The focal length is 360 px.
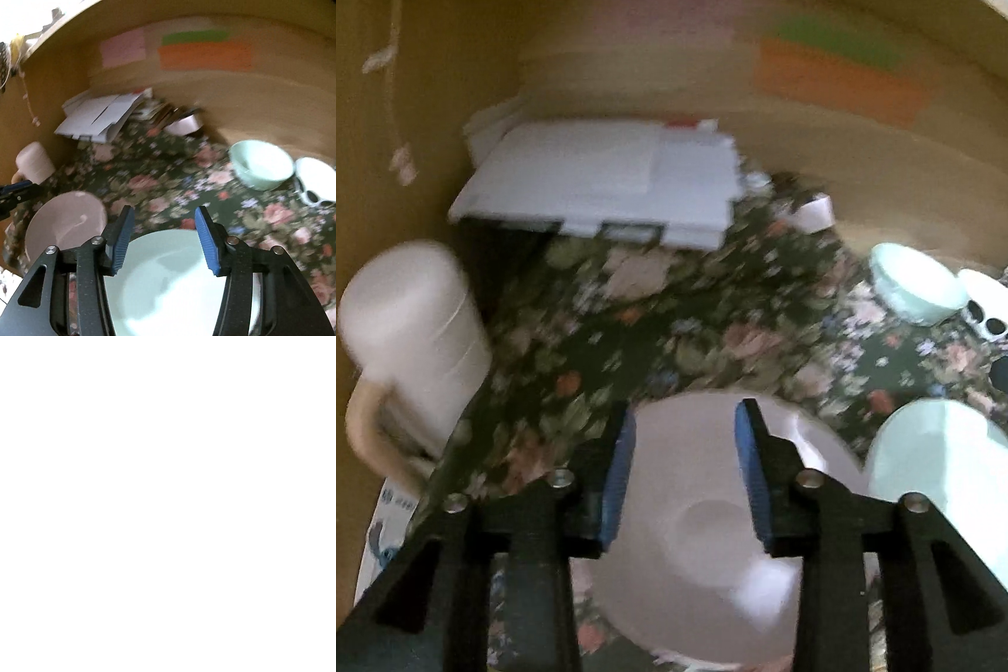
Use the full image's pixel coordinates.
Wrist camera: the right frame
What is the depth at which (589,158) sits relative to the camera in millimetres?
253

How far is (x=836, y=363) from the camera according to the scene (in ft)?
1.019

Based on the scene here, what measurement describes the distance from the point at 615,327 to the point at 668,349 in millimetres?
52

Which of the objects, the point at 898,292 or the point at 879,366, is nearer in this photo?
the point at 879,366

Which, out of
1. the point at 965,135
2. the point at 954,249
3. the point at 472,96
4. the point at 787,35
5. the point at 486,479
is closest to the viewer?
the point at 486,479

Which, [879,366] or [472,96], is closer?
[472,96]

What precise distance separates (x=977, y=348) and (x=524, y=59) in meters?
0.642

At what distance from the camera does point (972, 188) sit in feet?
1.117

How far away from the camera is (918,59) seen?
0.240 meters

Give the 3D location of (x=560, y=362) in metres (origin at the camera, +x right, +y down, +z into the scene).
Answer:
(-0.094, 0.022, 0.290)

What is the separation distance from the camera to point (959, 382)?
300mm

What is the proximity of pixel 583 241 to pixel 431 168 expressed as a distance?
13.5 centimetres

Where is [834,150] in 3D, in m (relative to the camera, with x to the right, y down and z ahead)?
(0.187, -0.214, 0.347)

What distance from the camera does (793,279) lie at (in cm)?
35.2

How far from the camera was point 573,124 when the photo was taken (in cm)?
28.5

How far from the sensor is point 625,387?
0.276m

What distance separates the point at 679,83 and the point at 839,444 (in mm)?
360
